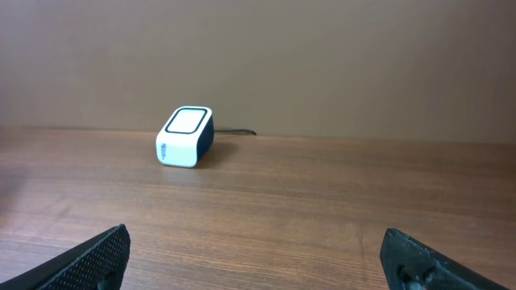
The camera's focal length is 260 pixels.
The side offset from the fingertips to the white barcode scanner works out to 135 mm to the left.
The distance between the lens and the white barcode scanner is 507 mm.
